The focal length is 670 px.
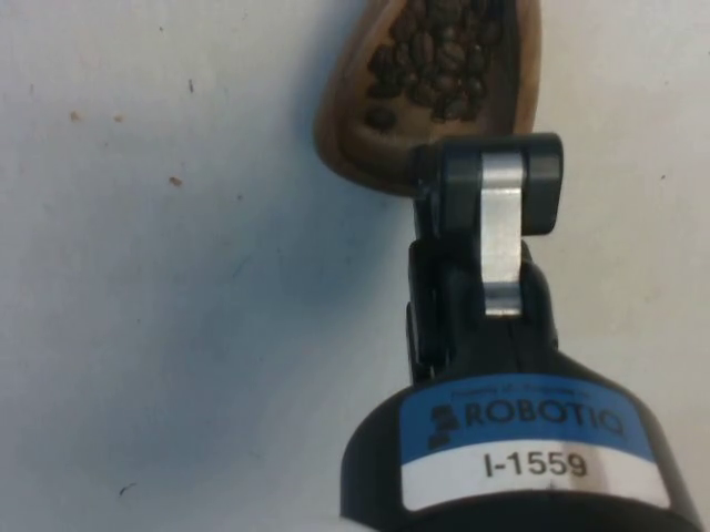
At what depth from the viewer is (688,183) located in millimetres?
292

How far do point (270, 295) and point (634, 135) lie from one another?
173mm

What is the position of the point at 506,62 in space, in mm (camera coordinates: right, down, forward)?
(53, -76, 240)

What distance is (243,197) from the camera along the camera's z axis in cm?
28.7

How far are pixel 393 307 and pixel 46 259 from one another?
159 millimetres

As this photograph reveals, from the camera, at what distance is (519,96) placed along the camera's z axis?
24.2 cm

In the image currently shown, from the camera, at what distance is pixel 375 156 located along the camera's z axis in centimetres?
25.2

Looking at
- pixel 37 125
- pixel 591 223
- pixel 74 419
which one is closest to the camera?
pixel 37 125

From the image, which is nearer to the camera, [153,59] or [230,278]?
[153,59]

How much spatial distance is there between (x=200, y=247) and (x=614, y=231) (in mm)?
186

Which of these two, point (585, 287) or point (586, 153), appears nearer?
point (586, 153)

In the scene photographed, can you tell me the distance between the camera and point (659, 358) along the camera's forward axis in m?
0.35

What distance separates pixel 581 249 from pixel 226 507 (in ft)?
0.84

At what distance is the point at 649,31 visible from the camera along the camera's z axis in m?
0.25

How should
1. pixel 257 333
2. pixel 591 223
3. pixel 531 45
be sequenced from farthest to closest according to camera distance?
pixel 257 333 > pixel 591 223 > pixel 531 45

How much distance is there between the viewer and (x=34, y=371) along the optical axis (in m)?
0.34

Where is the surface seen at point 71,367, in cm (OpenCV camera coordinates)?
(-14.3, 4.5, 33.9)

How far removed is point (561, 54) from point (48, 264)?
23.3 cm

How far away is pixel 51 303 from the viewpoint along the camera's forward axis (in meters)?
0.32

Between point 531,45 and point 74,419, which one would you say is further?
point 74,419

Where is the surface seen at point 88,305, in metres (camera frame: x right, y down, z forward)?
(-0.126, 0.013, 0.316)

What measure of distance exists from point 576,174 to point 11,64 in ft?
0.74

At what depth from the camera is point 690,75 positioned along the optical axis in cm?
26.4
